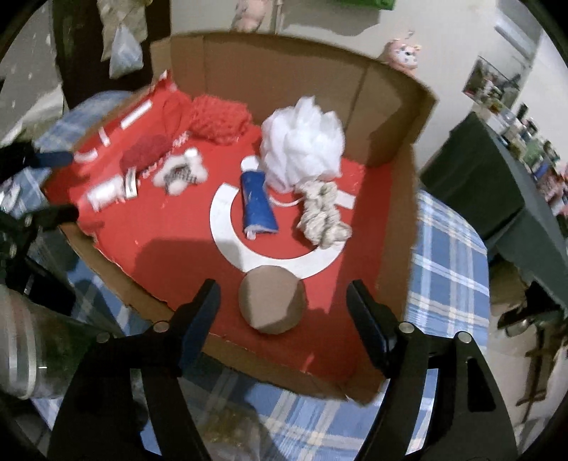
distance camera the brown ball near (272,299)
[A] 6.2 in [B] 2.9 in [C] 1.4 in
A
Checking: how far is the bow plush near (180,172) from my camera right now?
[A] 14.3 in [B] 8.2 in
B
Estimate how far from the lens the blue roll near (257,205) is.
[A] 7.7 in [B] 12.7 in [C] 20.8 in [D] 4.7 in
A
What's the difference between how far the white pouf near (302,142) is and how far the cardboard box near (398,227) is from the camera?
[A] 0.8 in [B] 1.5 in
B
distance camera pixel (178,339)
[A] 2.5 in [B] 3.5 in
A
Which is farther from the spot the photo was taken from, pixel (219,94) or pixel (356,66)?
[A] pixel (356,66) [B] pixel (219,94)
B
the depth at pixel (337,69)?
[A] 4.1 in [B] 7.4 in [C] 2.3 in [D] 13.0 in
B
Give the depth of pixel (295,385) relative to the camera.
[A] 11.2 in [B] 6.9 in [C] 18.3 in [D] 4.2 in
D
